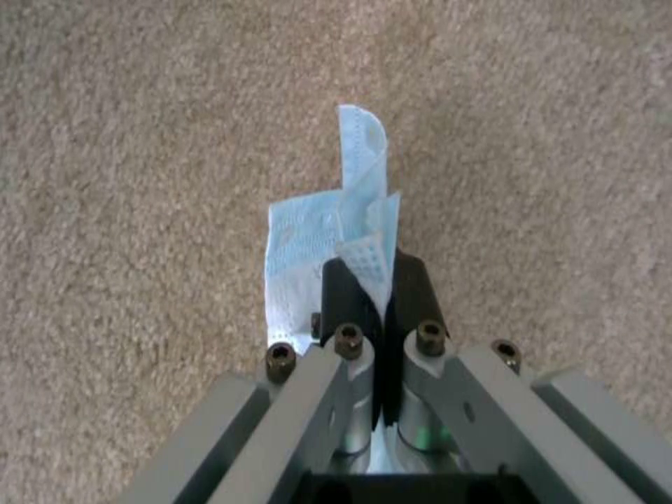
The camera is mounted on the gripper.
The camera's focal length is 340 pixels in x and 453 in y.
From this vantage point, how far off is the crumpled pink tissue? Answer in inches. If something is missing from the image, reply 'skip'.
skip
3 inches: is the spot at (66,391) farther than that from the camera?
Yes
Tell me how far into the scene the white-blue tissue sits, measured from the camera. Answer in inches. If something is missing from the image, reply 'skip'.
5.1 inches
